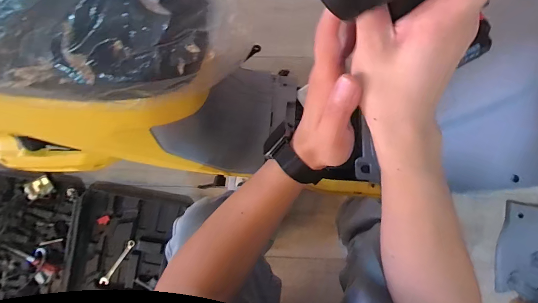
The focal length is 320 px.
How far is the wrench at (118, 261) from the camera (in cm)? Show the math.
Edges: (134, 240), (101, 285)
True span across the view ≈ 15.9 cm
Apparent span = √((134 - 101)² + (285 - 240)²) = 56 px
Depth = focal length · true span / apparent span = 320 · 15.9 / 56 = 90.9 cm
